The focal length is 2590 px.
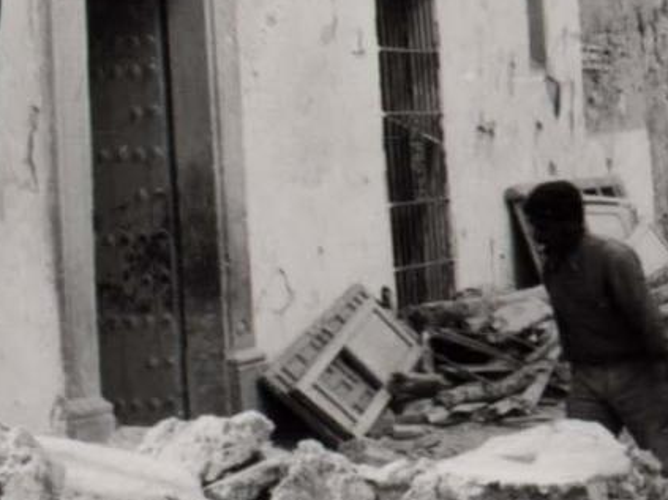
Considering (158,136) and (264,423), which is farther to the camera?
(158,136)

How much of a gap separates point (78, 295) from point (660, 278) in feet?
26.3

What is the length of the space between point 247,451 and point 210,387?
18.2 feet

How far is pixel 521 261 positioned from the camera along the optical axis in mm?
17958

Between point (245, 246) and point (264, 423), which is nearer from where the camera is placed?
point (264, 423)

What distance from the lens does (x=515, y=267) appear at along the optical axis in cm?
1790

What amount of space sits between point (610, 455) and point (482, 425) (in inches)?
255

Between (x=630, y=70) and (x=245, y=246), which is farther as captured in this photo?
(x=630, y=70)

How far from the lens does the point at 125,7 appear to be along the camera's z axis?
13.4m

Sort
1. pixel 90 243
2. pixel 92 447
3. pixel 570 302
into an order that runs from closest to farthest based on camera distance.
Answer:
pixel 92 447 < pixel 570 302 < pixel 90 243

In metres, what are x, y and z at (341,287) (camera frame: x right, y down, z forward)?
(0.05, 0.22, 15.02)

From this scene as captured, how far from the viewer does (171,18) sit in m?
13.4

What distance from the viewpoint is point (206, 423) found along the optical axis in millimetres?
8170

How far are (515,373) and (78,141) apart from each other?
3944 mm

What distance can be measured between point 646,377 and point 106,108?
5251 millimetres

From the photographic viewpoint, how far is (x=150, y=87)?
44.0 feet

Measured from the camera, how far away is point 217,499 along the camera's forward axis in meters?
7.78

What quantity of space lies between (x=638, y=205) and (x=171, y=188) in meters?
8.11

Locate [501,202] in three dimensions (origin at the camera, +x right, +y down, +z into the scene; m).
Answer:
(1.15, -0.33, 17.78)

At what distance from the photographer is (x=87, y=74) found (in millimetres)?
12427

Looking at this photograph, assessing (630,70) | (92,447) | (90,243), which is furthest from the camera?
(630,70)

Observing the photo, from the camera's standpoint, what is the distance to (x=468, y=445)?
13.4 metres

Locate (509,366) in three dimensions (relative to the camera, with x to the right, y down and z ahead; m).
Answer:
(1.03, 0.69, 15.18)
